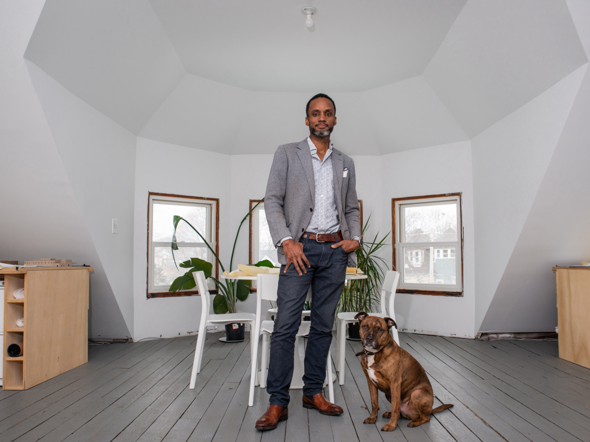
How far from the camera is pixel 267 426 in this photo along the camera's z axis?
211cm

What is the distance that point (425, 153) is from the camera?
4881 millimetres

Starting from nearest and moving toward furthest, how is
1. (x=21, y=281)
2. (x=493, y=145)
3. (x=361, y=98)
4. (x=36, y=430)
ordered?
1. (x=36, y=430)
2. (x=21, y=281)
3. (x=493, y=145)
4. (x=361, y=98)

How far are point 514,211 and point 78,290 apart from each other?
3619 millimetres

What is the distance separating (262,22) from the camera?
346 cm

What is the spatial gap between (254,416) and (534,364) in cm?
237

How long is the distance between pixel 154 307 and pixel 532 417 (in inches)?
140

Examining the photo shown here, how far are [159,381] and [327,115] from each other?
2121 mm

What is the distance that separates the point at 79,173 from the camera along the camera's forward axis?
350 centimetres

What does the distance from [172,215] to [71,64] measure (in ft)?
6.90

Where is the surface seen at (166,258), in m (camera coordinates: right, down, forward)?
(-1.42, 0.41, 4.92)

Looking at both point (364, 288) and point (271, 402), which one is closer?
point (271, 402)

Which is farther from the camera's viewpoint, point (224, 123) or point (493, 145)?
point (224, 123)

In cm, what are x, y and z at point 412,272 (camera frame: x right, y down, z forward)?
(135, 60, 506)

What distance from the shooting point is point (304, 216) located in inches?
87.8

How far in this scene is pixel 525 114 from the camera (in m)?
3.46

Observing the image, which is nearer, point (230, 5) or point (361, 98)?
point (230, 5)

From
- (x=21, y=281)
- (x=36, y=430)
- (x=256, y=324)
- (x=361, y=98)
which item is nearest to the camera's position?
(x=36, y=430)

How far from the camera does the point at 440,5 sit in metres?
3.20

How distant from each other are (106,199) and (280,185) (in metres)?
2.31

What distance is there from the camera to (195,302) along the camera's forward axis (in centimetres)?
490

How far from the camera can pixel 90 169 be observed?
12.0ft

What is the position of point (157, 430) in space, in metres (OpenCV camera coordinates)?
(-0.66, 1.01, 2.16)
